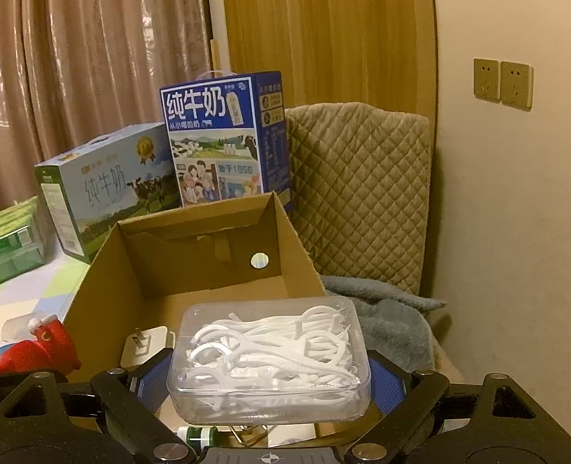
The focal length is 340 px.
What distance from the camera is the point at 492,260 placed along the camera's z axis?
2.148 ft

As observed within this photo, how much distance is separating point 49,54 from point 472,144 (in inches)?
64.30

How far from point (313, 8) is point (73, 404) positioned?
754mm

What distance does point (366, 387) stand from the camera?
0.10m

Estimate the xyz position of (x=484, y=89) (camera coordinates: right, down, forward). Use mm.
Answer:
(415, -311, 575)

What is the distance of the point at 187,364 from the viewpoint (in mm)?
113

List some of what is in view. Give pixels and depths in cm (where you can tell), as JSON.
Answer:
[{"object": "white plug adapter", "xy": [146, 345], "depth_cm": 32.5}, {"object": "small green-capped bottle", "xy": [198, 436]}]

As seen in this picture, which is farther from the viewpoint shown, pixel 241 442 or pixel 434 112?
pixel 434 112

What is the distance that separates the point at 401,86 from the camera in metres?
0.72

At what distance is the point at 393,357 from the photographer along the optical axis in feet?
2.08

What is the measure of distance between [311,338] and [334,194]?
2.036ft

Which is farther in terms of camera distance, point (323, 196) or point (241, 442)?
point (323, 196)

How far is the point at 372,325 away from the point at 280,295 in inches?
12.73

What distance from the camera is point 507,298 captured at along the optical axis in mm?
610

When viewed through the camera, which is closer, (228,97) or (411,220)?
(228,97)

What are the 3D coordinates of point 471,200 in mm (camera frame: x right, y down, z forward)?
(431, -84, 700)

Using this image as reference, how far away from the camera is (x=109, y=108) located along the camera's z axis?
1.29 meters

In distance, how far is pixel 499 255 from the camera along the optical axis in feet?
2.06
